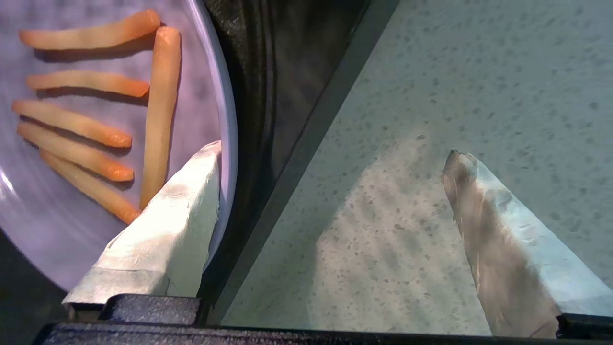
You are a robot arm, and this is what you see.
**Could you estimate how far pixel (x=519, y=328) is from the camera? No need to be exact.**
8 centimeters

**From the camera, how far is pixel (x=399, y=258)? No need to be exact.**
18 centimeters

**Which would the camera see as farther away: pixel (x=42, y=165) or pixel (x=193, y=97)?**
pixel (x=42, y=165)

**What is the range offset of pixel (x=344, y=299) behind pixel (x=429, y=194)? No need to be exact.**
4 centimeters

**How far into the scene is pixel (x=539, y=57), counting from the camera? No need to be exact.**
13 centimeters

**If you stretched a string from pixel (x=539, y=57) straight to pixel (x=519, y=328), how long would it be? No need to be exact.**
12 centimeters

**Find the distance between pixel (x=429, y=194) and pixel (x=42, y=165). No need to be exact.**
24 centimeters

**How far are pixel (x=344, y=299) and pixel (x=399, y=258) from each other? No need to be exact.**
5 centimeters

